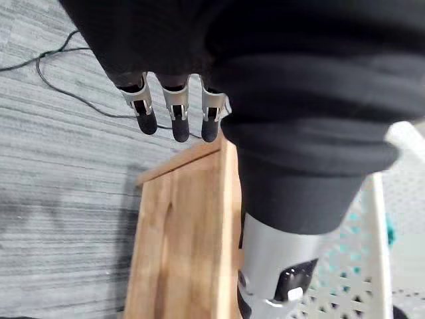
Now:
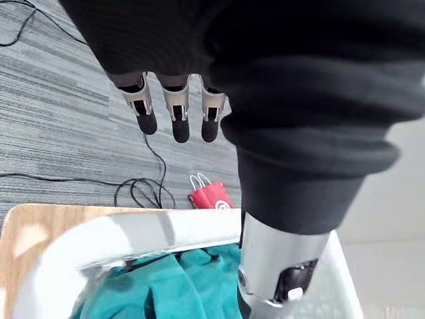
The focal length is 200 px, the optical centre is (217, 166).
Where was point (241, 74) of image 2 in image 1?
on the gripper
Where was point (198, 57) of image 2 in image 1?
on the gripper
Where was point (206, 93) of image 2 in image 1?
on the gripper
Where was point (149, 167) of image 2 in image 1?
hidden
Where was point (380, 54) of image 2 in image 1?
on the gripper
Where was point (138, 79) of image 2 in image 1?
on the gripper
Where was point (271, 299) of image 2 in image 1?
on the gripper
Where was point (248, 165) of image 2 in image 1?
on the gripper
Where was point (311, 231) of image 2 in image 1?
on the gripper
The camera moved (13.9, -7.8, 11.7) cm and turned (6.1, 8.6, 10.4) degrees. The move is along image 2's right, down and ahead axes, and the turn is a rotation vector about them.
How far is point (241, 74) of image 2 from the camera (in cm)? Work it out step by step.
Same point in image 1: it moves with the camera, so can't triangulate
Depth by eye: about 5.2 cm
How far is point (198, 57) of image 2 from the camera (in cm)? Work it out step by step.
Same point in image 1: it moves with the camera, so can't triangulate
Depth by eye: about 6.5 cm
